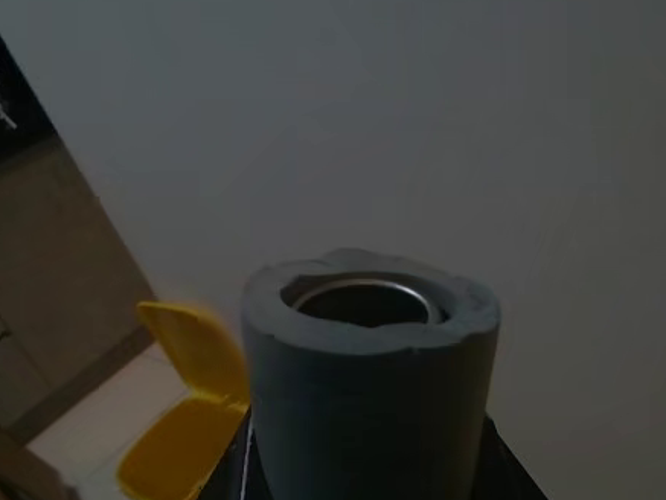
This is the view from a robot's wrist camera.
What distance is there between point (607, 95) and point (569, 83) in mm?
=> Roughly 24 millimeters
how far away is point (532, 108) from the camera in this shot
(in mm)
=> Roughly 426 millimeters
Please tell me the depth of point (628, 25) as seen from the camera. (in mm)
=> Roughly 360 millimeters
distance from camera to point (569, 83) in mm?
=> Roughly 400 millimeters
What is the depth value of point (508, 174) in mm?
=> Roughly 467 millimeters
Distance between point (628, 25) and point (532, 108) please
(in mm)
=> Roughly 80 millimeters
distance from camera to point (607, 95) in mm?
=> Roughly 389 millimeters
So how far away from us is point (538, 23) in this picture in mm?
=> Roughly 391 millimeters
